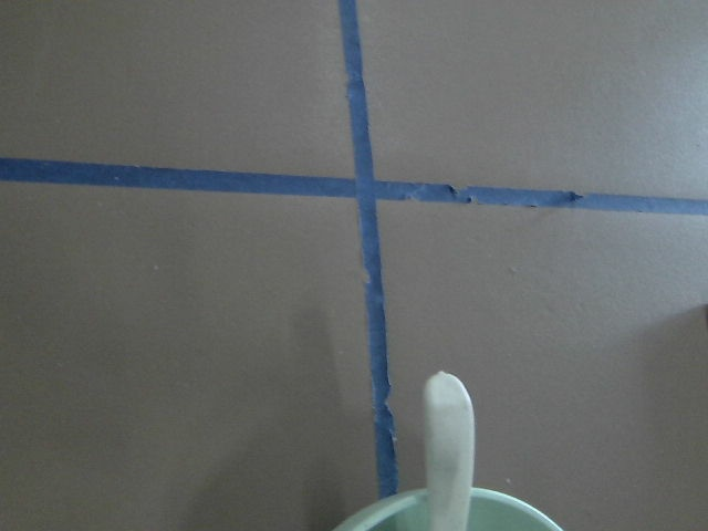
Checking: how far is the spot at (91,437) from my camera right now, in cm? Around 20.3 cm.
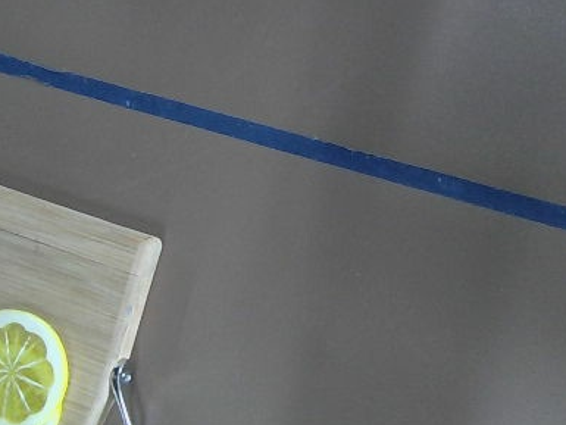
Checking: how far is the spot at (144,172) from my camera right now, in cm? Around 35.1 cm.
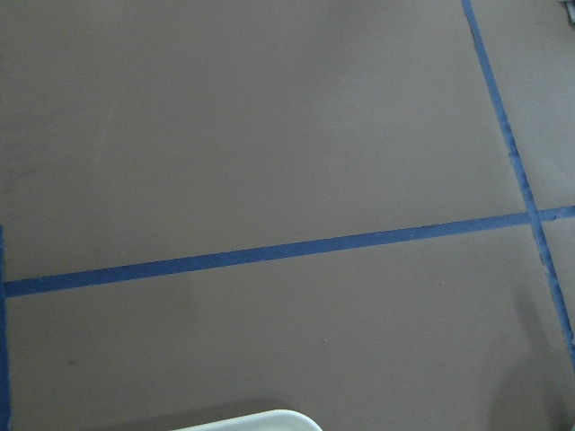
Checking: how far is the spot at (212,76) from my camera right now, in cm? Around 32.4 cm.
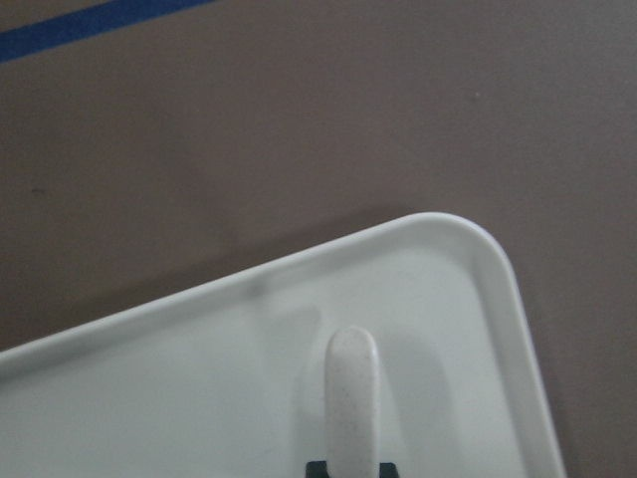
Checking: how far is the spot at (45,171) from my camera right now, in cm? Around 16.3 cm.
